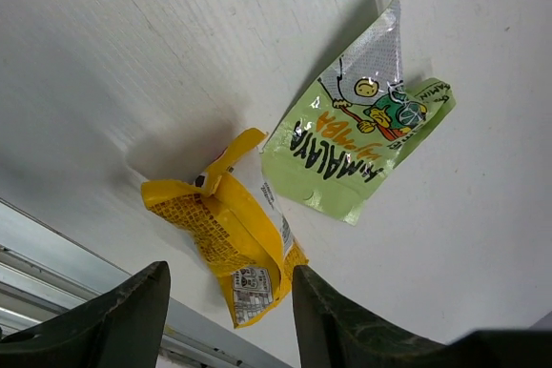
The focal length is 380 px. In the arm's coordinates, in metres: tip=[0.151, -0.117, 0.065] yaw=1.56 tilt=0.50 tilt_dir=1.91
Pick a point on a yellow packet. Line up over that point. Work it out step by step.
Yellow packet: at (218, 230)
Going straight down, the gripper lands at: (210, 236)
Gap right in the image: about 0.003 m
Gap up in the image: about 0.003 m
Image right, in the arm's axes = (cos(yaw), sin(yaw)) = (cos(1.56), sin(1.56)) = (0.011, 1.000)
Image up, in the arm's axes = (-sin(yaw), cos(yaw)) = (-1.000, 0.011)
Move = gap right * image right + gap up * image up = 0.003 * (0.011, 1.000) + 0.003 * (-1.000, 0.011) = (-0.003, 0.003) m
Target = tip + move = (0.151, -0.117) + (-0.003, 0.003) = (0.148, -0.114) m
Length of the move = sqrt((-0.003)^2 + 0.003^2) = 0.004 m
Lined up already (within 0.02 m)? 0.004 < 0.02, so yes
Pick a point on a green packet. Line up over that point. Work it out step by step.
Green packet: at (352, 149)
Going straight down, the gripper lands at: (210, 236)
Gap right in the image: about 0.092 m
Gap up in the image: about 0.007 m
Image right, in the arm's axes = (cos(yaw), sin(yaw)) = (cos(1.56), sin(1.56)) = (0.011, 1.000)
Image up, in the arm's axes = (-sin(yaw), cos(yaw)) = (-1.000, 0.011)
Move = gap right * image right + gap up * image up = 0.092 * (0.011, 1.000) + 0.007 * (-1.000, 0.011) = (-0.006, 0.092) m
Target = tip + move = (0.151, -0.117) + (-0.006, 0.092) = (0.145, -0.025) m
Length of the move = sqrt((-0.006)^2 + 0.092^2) = 0.092 m
Lined up already (within 0.02 m)? 0.092 >= 0.02, so no
